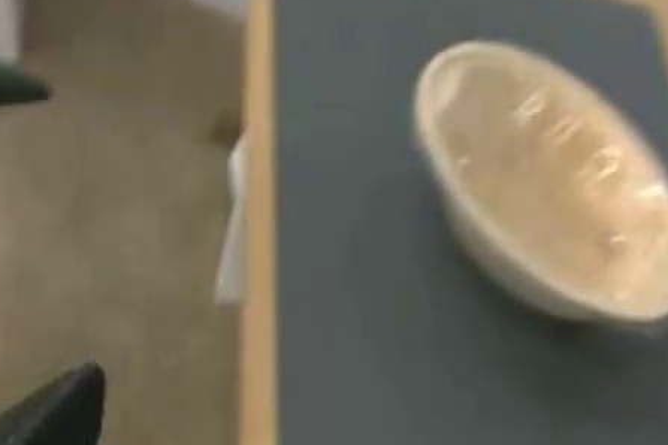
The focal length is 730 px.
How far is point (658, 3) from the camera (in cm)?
76.0
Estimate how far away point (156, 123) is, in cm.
157.6
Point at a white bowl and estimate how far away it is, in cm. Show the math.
Location: (561, 200)
Edges: (477, 263), (622, 117)
Size in pixels = sqrt((622 - 477)^2 + (263 - 117)^2) = 206 px
Real size ≈ 14.4 cm
Depth = focal length * real size / size in pixels = 730 * 14.4 / 206 = 51.0 cm
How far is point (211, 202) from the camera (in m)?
1.524
